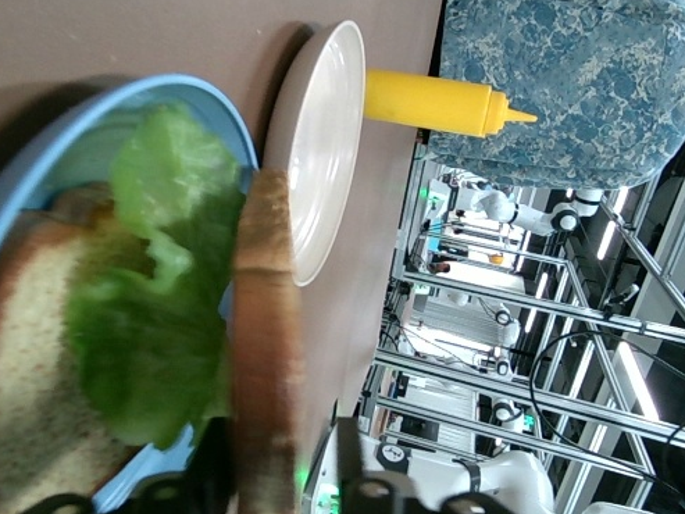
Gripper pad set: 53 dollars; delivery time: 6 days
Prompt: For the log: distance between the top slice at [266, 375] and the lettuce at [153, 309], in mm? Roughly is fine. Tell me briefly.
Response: That's roughly 75 mm.

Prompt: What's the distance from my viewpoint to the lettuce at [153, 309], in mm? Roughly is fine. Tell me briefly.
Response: Approximately 176 mm.

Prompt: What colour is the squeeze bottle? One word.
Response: Yellow

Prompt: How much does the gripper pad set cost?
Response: The gripper pad set costs 53 dollars.

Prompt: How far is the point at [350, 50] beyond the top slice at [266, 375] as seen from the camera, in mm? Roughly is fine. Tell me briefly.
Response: I'd say 307 mm.

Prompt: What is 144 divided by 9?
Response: 144 divided by 9 is 16.

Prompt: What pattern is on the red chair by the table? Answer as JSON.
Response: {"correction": "The chair is blue, not red", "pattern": "floral"}

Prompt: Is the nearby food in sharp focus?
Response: No, the food close to the camera looks somewhat blurry.

